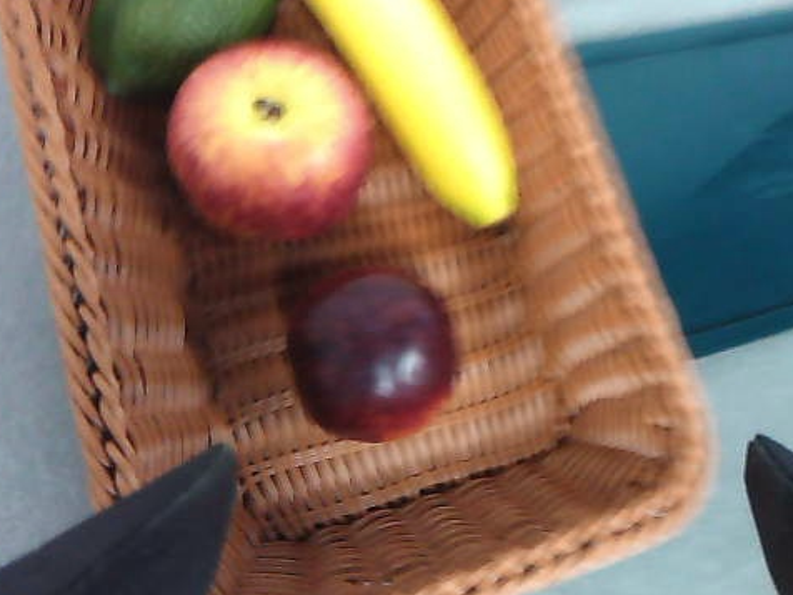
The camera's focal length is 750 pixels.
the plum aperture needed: 5.9 cm
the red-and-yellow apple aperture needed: 6.7 cm
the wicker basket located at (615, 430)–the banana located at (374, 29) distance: 17.7 cm
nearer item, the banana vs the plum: The plum
